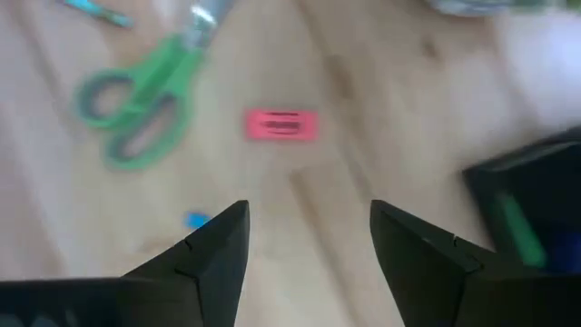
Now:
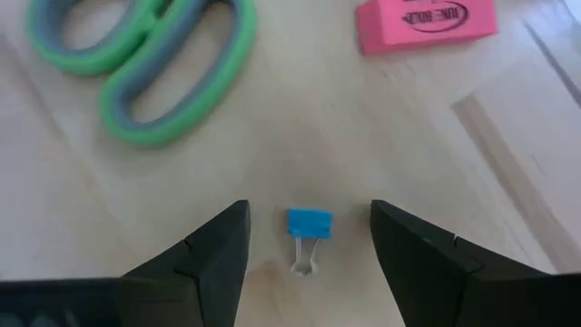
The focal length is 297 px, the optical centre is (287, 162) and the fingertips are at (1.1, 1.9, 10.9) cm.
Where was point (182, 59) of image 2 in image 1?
[150, 125]
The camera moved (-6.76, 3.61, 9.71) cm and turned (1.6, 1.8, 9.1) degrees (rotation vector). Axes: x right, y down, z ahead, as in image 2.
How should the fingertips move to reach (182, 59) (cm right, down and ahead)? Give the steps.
Same point in image 1: (150, 125)
Lens distortion: small
Without the rotation = (150, 125) rotated by (-1.6, -1.8, -9.1) degrees = (135, 156)
Disparity in y = 156 - 59 = 97 px
Pixels from centre = 156 - 162 = -6 px
Depth = (focal length * move down - pixels from centre * move ahead) / disparity = (297 * 3.61 - (-6) * 9.71) / 97 = (1072.17 - (-58.26)) / 97 = 1130.43 / 97 = 11.7 cm
Right of the camera = (x - centre x) * depth / focal length = (182 - 287) * 11.7 / 297 = -4.1 cm
Down from the camera = (y - centre y) * depth / focal length = (59 - 162) * 11.7 / 297 = -4.1 cm
From the fingertips = (right, down, depth) - fingertips = (-4.1, -4.1, 11.7) - (1.1, 1.9, 10.9) = (-5.2, -6.0, 0.8) cm
Is that point where the fingertips would close? no
